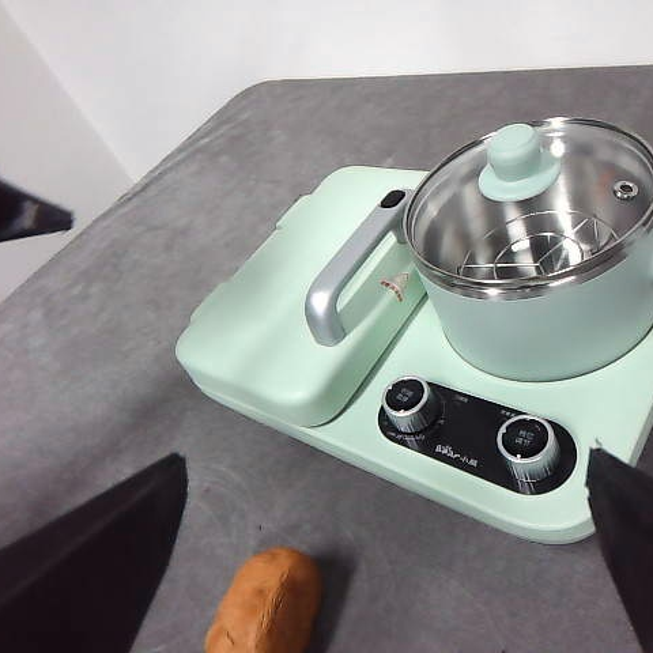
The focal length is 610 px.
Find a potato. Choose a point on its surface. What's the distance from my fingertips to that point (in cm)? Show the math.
Where the fingertips would meet: at (391, 471), depth ≈ 12.3 cm
Potato: at (264, 599), depth ≈ 36.6 cm
Forward = object depth - fingertip depth = 36.6 - 12.3 = 24.3 cm
Right of the fingertips ≈ -7.3 cm
Down from the fingertips ≈ 13.4 cm
Straight-line distance = √(forward² + right² + down²) = √(24.3² + (-7.3)² + 13.4²) = 28.7 cm
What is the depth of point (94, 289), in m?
0.778
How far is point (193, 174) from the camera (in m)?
0.912
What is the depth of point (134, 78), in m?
1.305
